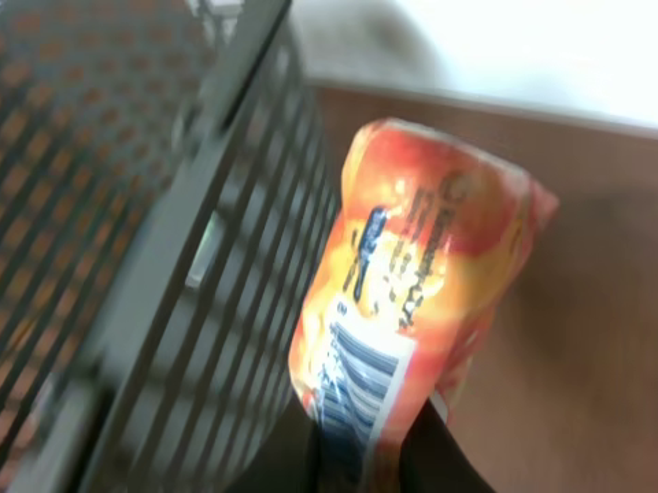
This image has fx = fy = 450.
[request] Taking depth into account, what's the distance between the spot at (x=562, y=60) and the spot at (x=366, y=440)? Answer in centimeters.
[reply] 41.9 centimeters.
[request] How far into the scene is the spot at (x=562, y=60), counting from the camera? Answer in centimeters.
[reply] 38.2 centimeters.
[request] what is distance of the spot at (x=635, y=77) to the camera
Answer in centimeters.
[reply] 36.4 centimeters.
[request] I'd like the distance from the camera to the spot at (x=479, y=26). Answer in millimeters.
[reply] 390 millimeters.
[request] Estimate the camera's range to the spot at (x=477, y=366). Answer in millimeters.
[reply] 359 millimeters.
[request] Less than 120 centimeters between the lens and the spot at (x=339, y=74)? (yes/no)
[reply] Yes.
